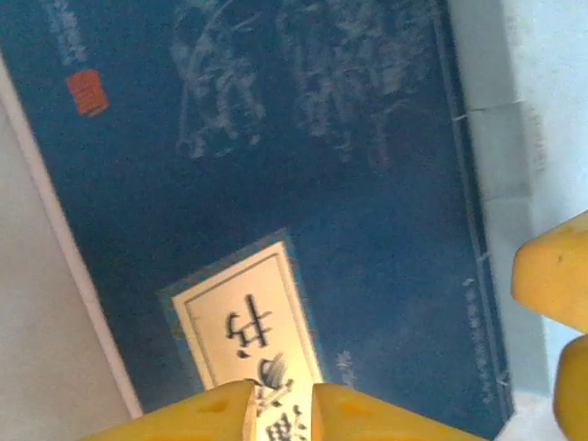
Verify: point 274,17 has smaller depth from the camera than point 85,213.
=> No
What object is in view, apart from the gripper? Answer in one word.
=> Book
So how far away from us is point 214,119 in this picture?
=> 9.8 cm
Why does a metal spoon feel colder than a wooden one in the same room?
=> Metal conducts heat away from your hand faster than wood does.
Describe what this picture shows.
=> A dark blue book with a cream label bearing black East Asian characters and a small red stamp-like mark lies on a pale surface, with yellow gripper fingers at the edge of the view.
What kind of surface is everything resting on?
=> A plain, pale surface
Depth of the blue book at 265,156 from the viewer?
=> 10.6 cm
